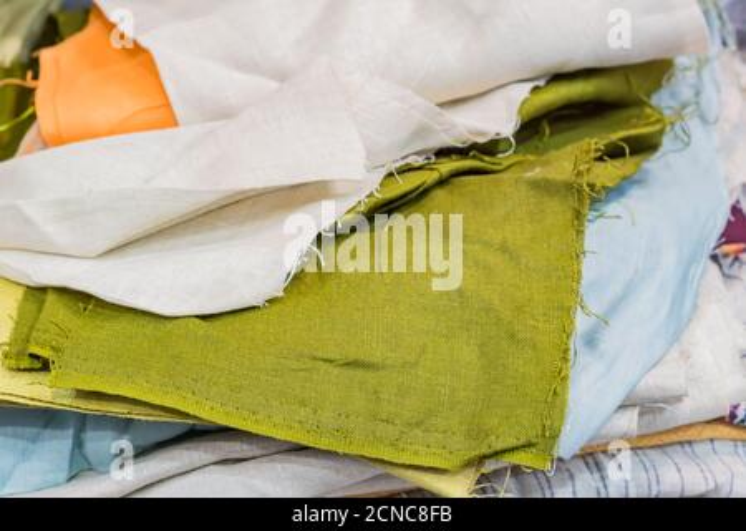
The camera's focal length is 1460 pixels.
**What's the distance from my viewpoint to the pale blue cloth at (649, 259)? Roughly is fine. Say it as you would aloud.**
eighty-nine centimetres

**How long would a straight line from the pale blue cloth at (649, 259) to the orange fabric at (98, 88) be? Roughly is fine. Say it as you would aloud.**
thirty-six centimetres

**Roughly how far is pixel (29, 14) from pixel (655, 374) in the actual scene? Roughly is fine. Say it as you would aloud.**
forty-nine centimetres

